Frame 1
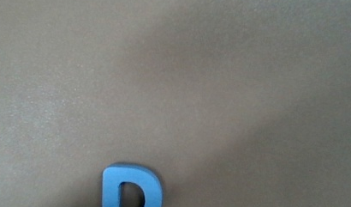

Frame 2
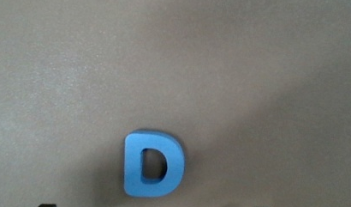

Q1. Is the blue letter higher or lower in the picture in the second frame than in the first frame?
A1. higher

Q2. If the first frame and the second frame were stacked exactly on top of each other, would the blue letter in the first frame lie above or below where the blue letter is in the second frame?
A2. below

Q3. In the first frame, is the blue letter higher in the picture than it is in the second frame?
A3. no

